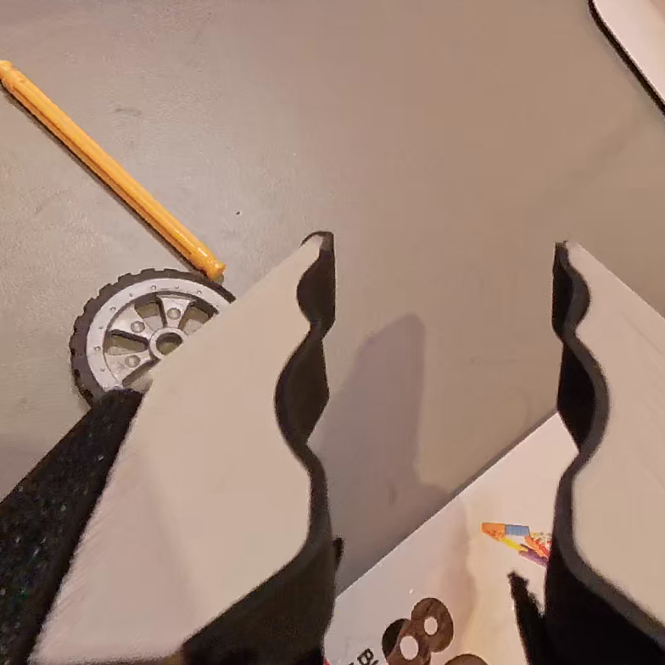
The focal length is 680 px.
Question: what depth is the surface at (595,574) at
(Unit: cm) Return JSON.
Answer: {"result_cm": 6.7}

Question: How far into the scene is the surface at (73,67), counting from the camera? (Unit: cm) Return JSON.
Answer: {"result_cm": 22.4}

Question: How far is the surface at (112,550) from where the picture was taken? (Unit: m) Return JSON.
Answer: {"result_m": 0.077}

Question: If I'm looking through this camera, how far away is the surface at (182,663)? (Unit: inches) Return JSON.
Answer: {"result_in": 2.6}

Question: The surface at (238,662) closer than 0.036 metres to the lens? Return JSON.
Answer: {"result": false}

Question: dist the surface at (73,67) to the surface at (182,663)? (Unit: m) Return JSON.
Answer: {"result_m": 0.204}

